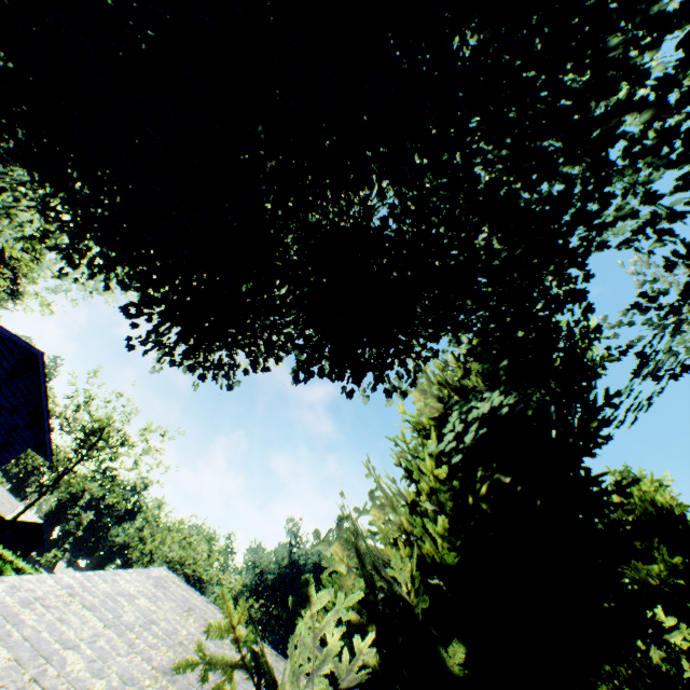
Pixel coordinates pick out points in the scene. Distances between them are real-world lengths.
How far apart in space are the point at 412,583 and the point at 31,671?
5281 millimetres

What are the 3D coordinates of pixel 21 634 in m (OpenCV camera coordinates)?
(-4.12, 3.68, 4.39)

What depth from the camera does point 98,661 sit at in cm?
473

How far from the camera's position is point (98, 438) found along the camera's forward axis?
45.4 m

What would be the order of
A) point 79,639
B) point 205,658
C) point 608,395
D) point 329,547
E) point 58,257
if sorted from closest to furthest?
1. point 79,639
2. point 205,658
3. point 329,547
4. point 608,395
5. point 58,257

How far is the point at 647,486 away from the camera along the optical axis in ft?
62.4

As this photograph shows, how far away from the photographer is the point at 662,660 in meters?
14.4

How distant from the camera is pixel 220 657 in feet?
18.1

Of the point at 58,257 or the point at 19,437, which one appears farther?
the point at 19,437

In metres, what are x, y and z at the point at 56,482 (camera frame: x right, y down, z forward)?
(-36.68, 17.48, 43.88)

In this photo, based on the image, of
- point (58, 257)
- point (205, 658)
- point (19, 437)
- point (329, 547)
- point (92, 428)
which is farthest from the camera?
point (92, 428)

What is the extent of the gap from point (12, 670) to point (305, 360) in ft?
20.3

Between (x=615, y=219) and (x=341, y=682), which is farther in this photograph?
(x=615, y=219)

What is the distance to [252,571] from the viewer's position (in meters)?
64.0

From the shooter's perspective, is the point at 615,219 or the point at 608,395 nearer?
the point at 615,219

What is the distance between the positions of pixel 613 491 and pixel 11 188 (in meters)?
20.1

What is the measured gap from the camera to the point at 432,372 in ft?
36.2

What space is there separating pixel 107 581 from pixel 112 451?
154 ft

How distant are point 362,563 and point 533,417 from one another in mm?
5706

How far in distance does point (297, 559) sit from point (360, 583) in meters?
68.0

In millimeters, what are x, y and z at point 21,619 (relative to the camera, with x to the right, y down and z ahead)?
(-4351, 3685, 4633)

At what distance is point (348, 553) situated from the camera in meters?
7.63

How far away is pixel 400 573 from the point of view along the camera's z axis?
6824 millimetres
